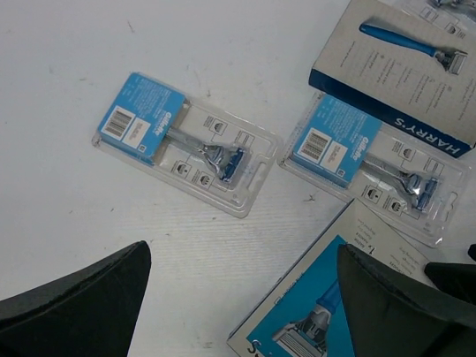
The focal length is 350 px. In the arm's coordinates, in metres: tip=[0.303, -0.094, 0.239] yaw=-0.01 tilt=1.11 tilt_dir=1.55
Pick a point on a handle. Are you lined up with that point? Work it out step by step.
Handle: at (388, 36)
Going straight down, the gripper lands at: (252, 272)
Offset right in the image ≈ 0.147 m
Offset up in the image ≈ 0.252 m
Image right, in the arm's axes = (cos(yaw), sin(yaw)) = (cos(-0.01), sin(-0.01)) = (1.000, -0.010)
Image up, in the arm's axes = (-sin(yaw), cos(yaw)) = (0.010, 1.000)
Move = offset right × image right + offset up × image up = 0.147 × (1.000, -0.010) + 0.252 × (0.010, 1.000) = (0.150, 0.251) m
New position = tip + move = (0.303, -0.094) + (0.150, 0.251) = (0.453, 0.157) m
Distance to move = √(0.150² + 0.251²) = 0.292 m
Lined up (within 0.02 m)? 0.292 ≥ 0.02, so no
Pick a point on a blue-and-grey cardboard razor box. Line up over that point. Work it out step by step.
Blue-and-grey cardboard razor box: at (427, 81)
Going straight down, the gripper lands at: (252, 272)
Offset right in the image ≈ 0.186 m
Offset up in the image ≈ 0.199 m
Image right, in the arm's axes = (cos(yaw), sin(yaw)) = (cos(-0.01), sin(-0.01)) = (1.000, -0.010)
Image up, in the arm's axes = (-sin(yaw), cos(yaw)) = (0.010, 1.000)
Move = offset right × image right + offset up × image up = 0.186 × (1.000, -0.010) + 0.199 × (0.010, 1.000) = (0.188, 0.197) m
New position = tip + move = (0.303, -0.094) + (0.188, 0.197) = (0.491, 0.103) m
Distance to move = √(0.188² + 0.197²) = 0.272 m
Lined up to begin with (within 0.02 m)? 0.272 ≥ 0.02, so no
